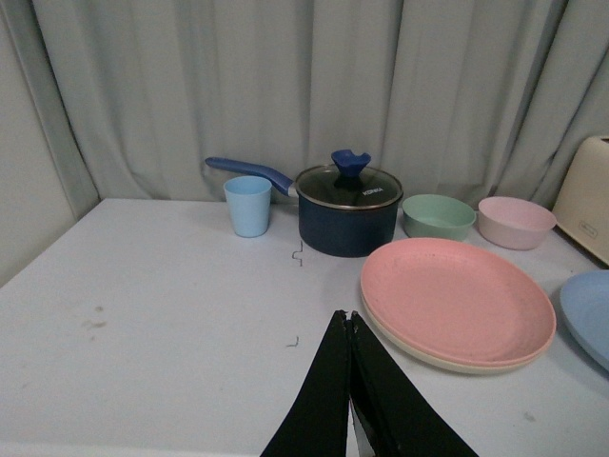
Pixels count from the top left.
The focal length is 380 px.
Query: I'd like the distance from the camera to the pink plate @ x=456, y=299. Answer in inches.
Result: 19.3 inches or so.
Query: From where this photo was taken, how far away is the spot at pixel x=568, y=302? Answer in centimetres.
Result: 47.9 centimetres.
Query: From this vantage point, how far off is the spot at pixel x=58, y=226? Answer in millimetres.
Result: Estimated at 634 millimetres.
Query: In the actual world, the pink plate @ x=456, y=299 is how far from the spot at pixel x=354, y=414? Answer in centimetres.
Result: The distance is about 44.7 centimetres.
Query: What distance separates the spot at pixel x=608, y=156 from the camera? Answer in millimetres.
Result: It's 562 millimetres away.
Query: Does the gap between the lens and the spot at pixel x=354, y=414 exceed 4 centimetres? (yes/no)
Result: Yes.
